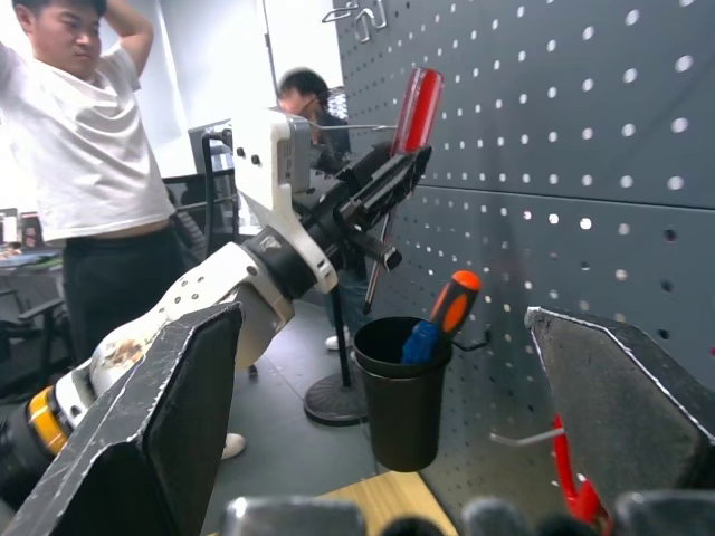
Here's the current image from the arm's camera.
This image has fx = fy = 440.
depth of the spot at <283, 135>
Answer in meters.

About 0.229 m

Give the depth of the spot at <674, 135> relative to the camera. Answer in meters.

About 0.198 m

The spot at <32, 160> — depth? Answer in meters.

About 0.974 m

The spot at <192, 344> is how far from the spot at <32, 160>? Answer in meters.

About 1.160 m

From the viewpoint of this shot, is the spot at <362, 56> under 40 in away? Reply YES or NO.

YES

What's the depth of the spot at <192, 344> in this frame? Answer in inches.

About 3.0 in

